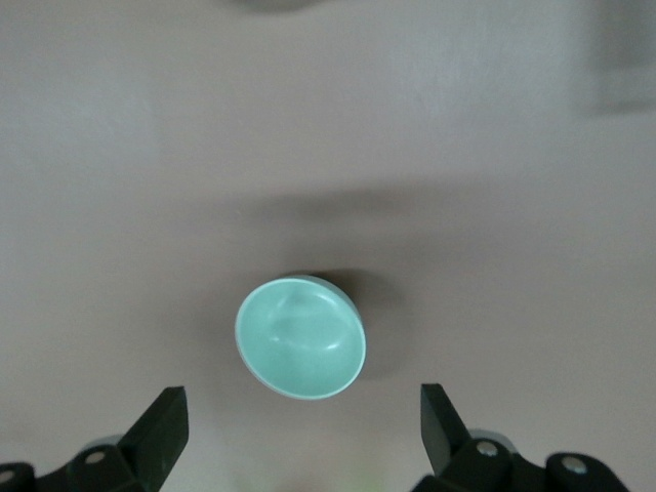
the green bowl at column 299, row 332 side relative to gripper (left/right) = left
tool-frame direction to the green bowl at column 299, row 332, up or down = down
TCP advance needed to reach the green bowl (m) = 0.272
